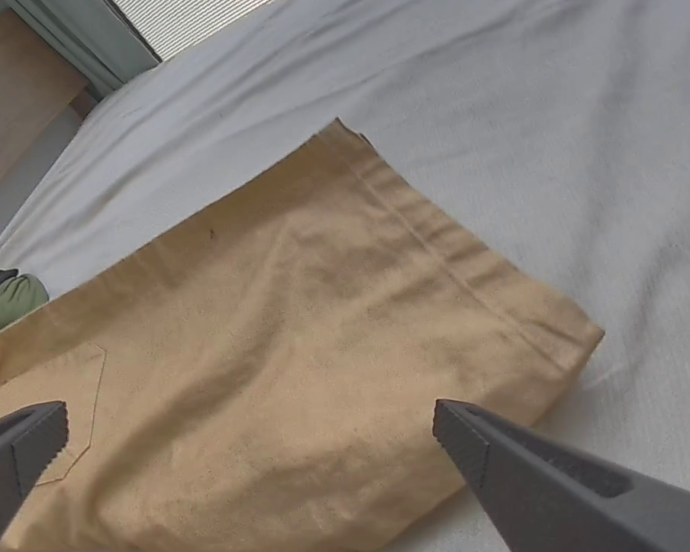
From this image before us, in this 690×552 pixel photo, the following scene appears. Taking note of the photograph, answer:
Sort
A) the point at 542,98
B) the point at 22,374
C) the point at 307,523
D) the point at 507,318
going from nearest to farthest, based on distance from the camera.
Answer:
1. the point at 307,523
2. the point at 507,318
3. the point at 542,98
4. the point at 22,374

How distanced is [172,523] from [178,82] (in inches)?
32.38

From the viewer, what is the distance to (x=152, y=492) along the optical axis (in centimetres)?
17.7

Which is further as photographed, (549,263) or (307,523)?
(549,263)

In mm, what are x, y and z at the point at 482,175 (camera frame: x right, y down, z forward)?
(87, -59, 241)

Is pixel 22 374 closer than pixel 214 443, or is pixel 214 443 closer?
pixel 214 443

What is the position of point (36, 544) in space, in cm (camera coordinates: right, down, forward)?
(-18.1, 18.5, 18.2)

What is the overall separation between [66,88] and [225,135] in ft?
3.309

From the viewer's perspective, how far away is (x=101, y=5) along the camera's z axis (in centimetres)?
84.8

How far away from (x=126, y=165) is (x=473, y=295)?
56.6 centimetres

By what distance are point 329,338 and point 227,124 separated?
0.354 meters

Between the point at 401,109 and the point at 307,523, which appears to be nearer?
the point at 307,523

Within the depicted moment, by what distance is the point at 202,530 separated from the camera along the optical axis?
0.518ft

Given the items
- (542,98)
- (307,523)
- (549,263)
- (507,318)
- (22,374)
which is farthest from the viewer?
(22,374)

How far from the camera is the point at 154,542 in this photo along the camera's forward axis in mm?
163

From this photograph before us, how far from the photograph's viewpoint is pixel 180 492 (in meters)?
0.170

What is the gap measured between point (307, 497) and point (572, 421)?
0.107 metres

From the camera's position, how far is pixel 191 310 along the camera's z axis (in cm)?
28.5

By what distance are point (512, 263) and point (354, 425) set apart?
0.112 m

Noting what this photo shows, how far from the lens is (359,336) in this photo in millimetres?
205

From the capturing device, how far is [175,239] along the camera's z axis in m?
0.298

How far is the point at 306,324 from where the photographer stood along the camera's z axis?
0.230 meters

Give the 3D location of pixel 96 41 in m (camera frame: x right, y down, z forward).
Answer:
(-0.740, -0.710, 0.910)
